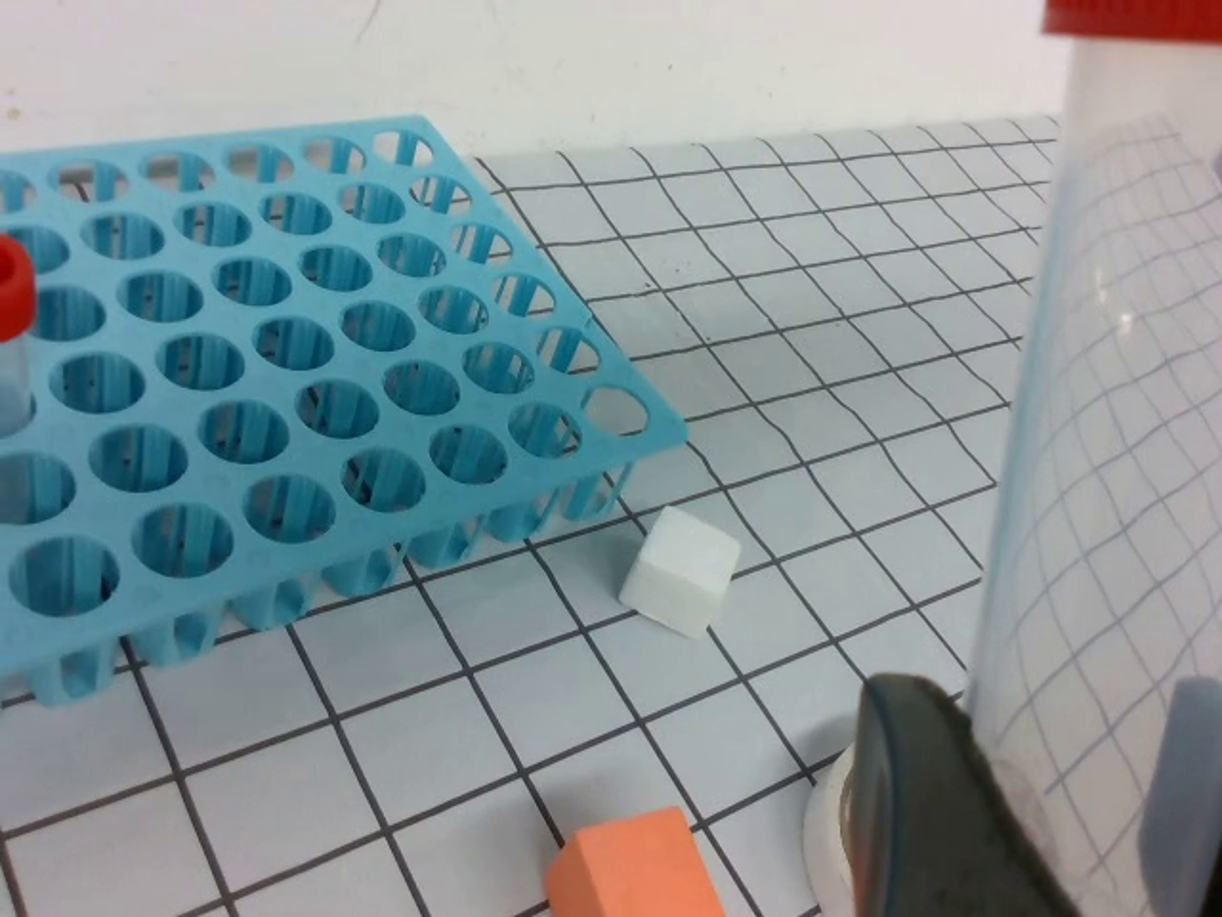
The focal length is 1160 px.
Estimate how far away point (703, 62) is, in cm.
66.5
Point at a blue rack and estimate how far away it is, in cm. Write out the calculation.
Pixel: (312, 363)
Opposite edges: (20, 430), (636, 373)
Apparent span = √((636 - 20)² + (430 - 373)²) = 619 px
Physical span ≈ 21.7 cm
Distance from the camera = focal length · physical span / apparent span = 1160 · 21.7 / 619 = 40.7 cm
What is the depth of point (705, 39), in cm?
65.2
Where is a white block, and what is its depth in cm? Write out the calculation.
Pixel: (676, 583)
Opposite edges: (659, 620), (707, 524)
Apparent span = √((707 - 659)² + (620 - 524)²) = 107 px
Physical span ≈ 4.1 cm
Distance from the camera = focal length · physical span / apparent span = 1160 · 4.1 / 107 = 44.4 cm
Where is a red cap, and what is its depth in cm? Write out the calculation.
Pixel: (14, 262)
Opposite edges: (18, 243), (18, 335)
Apparent span = 335 - 243 = 92 px
Physical span ≈ 2.6 cm
Distance from the camera = focal length · physical span / apparent span = 1160 · 2.6 / 92 = 32.8 cm
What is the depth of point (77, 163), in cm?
43.3
